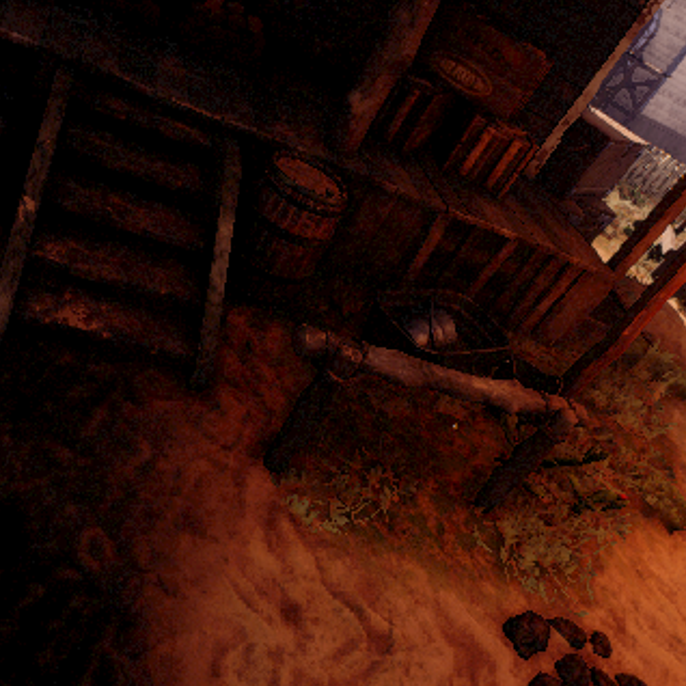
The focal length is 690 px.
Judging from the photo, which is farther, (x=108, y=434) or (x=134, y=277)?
(x=134, y=277)

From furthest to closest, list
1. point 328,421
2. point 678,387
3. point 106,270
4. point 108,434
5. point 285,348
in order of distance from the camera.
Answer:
1. point 678,387
2. point 285,348
3. point 328,421
4. point 106,270
5. point 108,434

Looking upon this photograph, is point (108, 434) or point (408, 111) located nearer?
point (108, 434)

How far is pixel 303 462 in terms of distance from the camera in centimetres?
411

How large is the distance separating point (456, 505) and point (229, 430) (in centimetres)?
157

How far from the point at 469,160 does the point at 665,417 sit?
3385 millimetres

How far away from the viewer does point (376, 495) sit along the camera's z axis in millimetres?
4097

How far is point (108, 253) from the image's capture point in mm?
4053

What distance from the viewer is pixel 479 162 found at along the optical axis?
21.0ft

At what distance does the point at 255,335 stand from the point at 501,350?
2.08 metres

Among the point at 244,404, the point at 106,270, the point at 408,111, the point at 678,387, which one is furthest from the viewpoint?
the point at 678,387

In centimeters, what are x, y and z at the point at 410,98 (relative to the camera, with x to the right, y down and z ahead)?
(56, -209, 585)

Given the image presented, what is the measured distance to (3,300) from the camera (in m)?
3.46

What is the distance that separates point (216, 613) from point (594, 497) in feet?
10.3

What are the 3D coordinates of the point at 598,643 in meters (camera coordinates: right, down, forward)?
(1.45, 1.72, 4.19)

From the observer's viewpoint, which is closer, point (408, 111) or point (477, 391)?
point (477, 391)

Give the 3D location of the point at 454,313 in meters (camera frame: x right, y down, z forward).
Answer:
(0.96, -0.27, 6.22)

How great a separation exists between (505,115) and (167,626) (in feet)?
16.4

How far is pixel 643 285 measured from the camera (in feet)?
31.3

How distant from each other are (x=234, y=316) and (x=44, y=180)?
1.60 meters

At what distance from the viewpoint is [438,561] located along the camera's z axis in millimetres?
4057

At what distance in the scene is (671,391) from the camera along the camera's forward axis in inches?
296

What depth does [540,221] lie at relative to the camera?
6768mm
